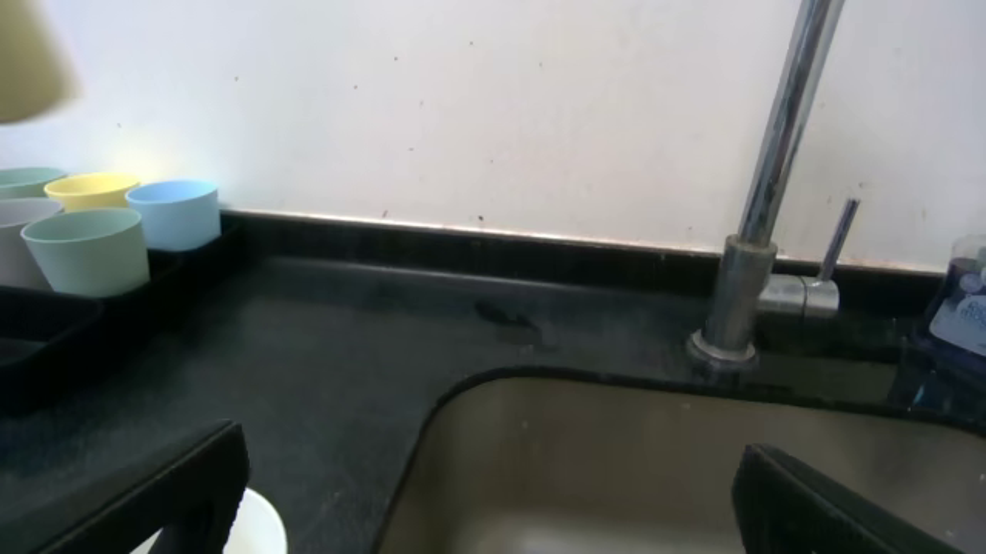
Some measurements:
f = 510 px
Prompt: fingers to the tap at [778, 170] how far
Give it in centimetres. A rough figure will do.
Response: Around 34 centimeters to the tap at [778, 170].

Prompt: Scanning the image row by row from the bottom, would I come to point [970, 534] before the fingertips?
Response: Yes.

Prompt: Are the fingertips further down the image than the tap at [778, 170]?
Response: Yes.

